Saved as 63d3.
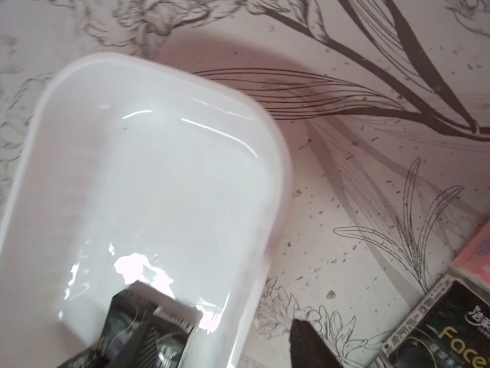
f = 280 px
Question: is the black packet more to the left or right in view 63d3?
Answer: Right.

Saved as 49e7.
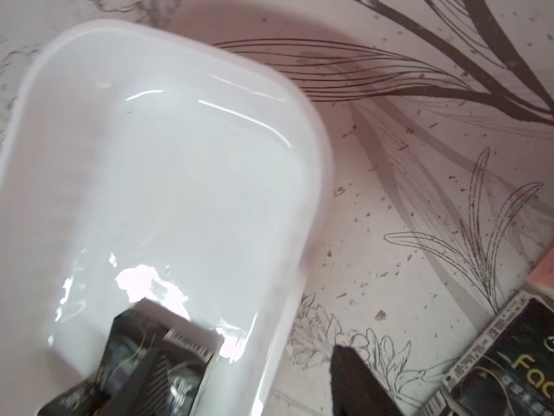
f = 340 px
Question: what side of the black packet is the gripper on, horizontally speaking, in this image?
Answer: Left.

